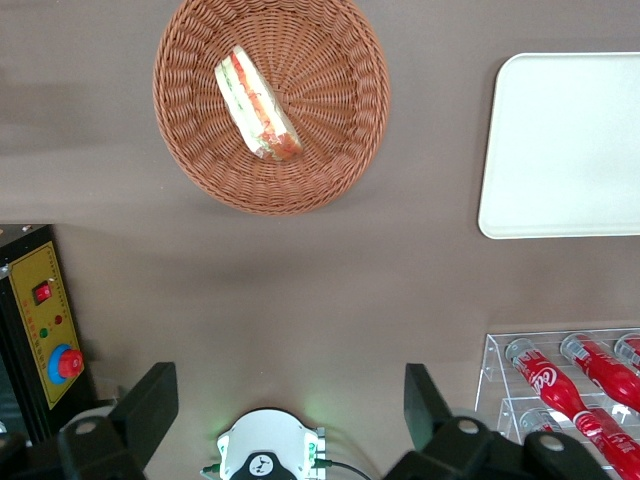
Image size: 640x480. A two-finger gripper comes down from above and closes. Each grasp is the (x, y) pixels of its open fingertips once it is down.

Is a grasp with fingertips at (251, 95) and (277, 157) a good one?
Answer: No

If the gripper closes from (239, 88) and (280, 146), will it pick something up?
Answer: No

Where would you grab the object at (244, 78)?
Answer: [[228, 125], [282, 92]]

